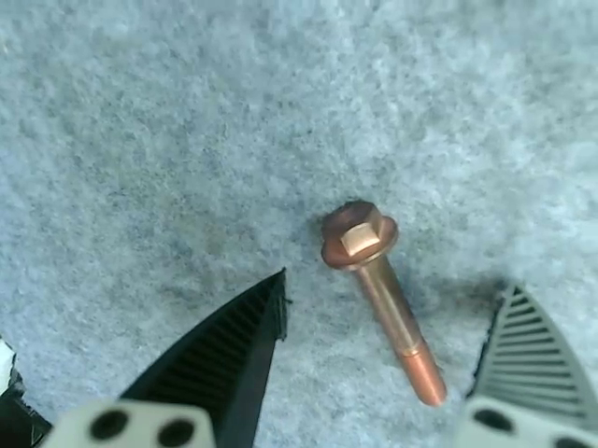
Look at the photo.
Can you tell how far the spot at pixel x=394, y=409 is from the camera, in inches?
Roughly 5.8 inches
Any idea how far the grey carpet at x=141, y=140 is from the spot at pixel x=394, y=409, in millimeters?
Roughly 122 millimeters
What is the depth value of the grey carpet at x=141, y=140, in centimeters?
Roughly 12.4 centimeters
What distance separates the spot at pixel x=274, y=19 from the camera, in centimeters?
Roughly 9.7 centimeters
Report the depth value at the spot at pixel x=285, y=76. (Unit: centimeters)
Roughly 10.2 centimeters
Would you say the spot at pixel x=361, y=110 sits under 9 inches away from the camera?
Yes
